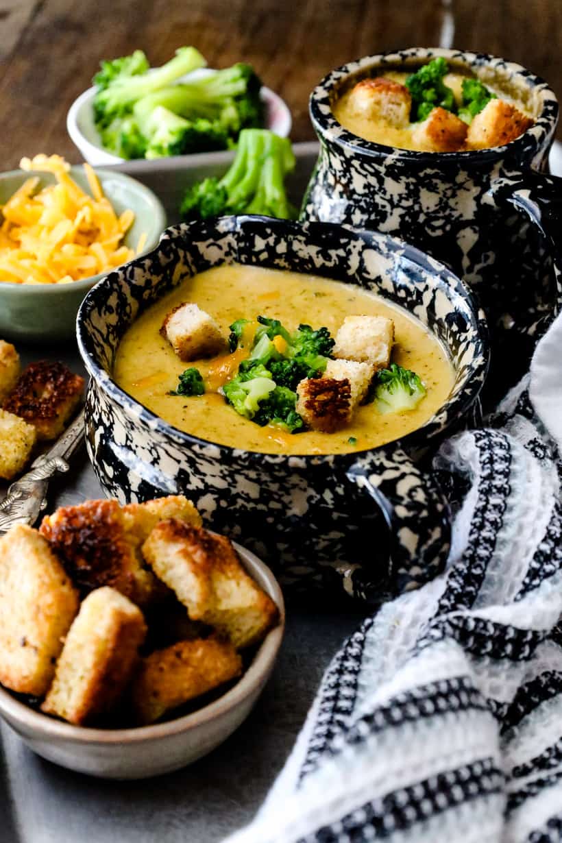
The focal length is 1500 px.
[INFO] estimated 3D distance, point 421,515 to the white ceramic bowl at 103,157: 33.0 cm
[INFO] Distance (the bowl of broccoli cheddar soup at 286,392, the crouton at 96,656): 11.0 cm
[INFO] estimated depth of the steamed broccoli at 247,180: 60.8 cm
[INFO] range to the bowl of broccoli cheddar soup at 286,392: 45.0 cm
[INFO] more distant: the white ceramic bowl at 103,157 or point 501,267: The white ceramic bowl at 103,157
